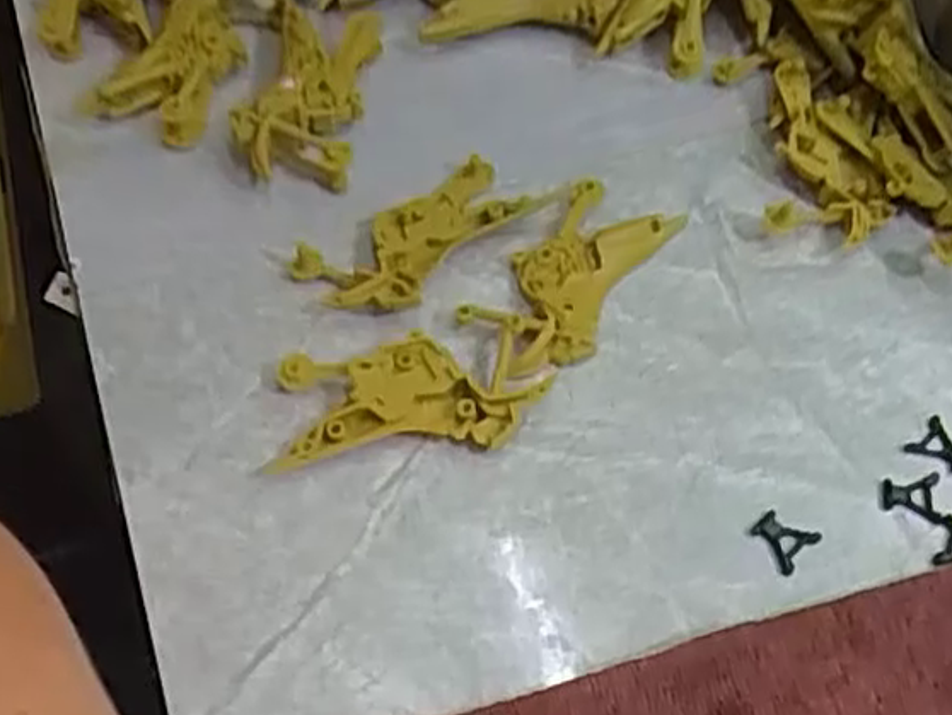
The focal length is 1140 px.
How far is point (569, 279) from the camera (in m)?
0.456
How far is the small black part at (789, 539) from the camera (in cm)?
40.7
